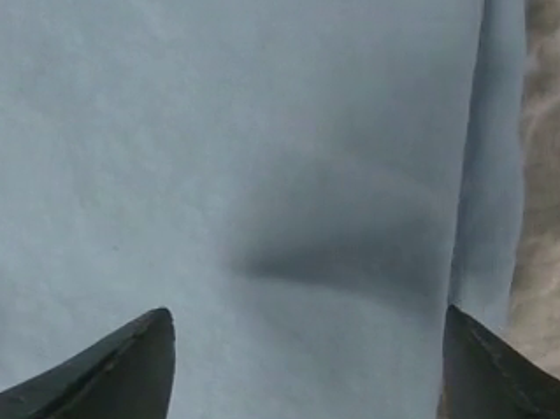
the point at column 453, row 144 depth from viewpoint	15.0 cm
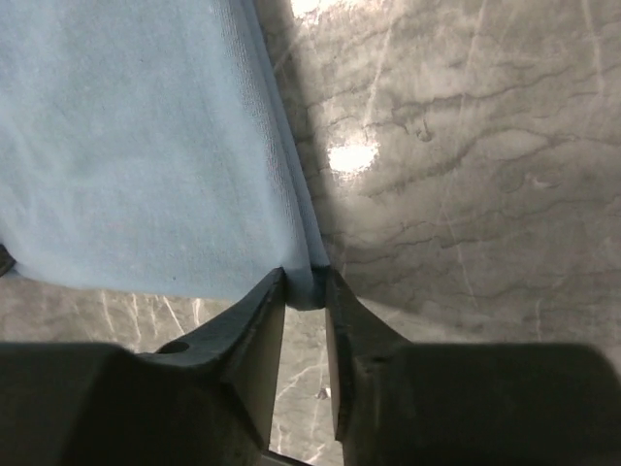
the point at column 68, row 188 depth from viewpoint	19.9 cm
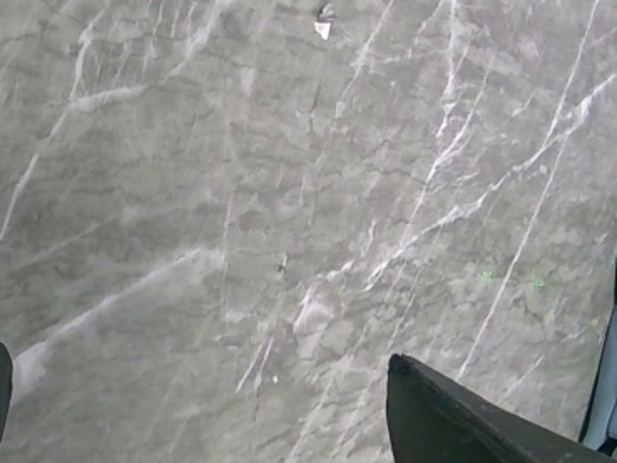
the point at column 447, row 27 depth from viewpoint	35.1 cm
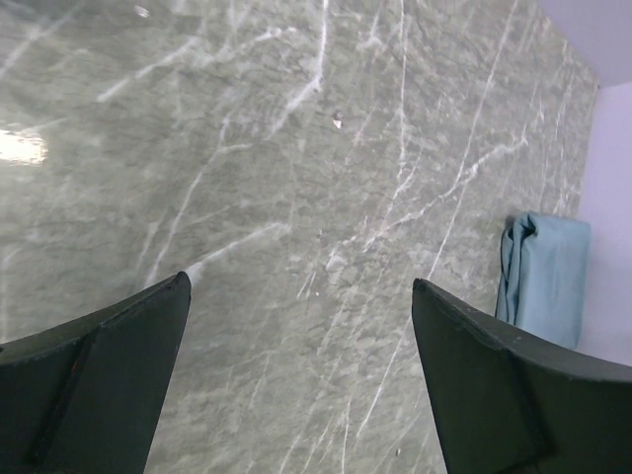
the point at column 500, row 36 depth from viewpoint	50.8 cm
